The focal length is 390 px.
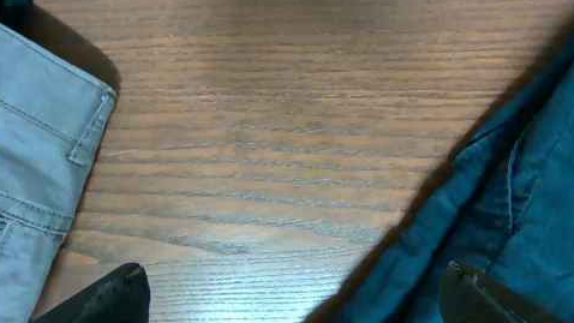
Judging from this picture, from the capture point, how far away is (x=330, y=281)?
254 mm

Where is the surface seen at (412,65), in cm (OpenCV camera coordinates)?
(8.1, -6.2, 24.8)

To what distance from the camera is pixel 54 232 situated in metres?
0.227

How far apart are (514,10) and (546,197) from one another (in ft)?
0.403

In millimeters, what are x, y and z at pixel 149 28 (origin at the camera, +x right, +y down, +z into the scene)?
(-87, -85, 246)

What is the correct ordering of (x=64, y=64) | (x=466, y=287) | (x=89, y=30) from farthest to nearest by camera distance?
1. (x=89, y=30)
2. (x=64, y=64)
3. (x=466, y=287)

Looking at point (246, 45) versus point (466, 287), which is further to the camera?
point (246, 45)

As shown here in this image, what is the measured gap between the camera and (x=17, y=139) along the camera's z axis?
21.7 cm

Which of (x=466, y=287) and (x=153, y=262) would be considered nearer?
(x=466, y=287)

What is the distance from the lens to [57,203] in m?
0.226

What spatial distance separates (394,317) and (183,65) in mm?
204

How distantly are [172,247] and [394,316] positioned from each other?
144 millimetres

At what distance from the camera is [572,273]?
0.774 feet

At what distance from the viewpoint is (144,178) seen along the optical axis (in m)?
0.250

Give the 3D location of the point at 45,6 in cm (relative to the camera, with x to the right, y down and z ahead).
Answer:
(-15.4, -9.9, 24.5)

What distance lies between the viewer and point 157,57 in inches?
9.74

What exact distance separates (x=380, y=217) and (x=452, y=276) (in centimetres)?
16.5

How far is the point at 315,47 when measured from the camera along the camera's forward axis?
248 mm

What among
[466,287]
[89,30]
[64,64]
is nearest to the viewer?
[466,287]

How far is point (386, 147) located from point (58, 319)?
0.213 meters

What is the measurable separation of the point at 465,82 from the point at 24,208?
0.900ft

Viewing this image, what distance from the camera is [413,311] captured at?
0.769 feet

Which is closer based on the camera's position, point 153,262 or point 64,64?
point 64,64
